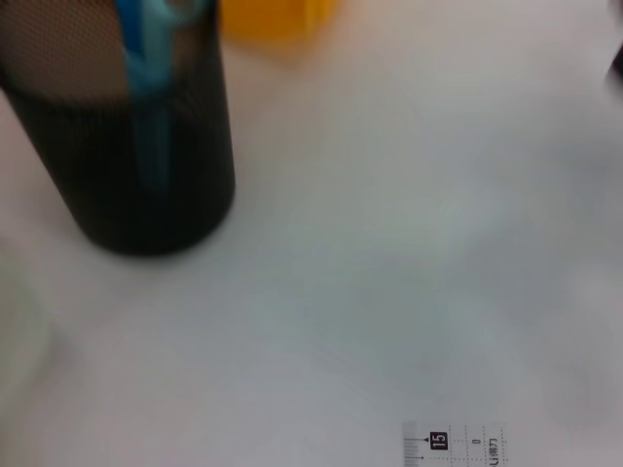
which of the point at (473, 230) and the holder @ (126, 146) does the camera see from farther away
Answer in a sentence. The point at (473, 230) is further away.
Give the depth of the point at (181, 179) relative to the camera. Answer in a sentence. I'd say 23.8 cm.
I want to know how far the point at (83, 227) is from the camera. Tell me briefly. Depth: 27.0 cm.
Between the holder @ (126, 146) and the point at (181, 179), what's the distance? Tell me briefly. ~3.4 cm
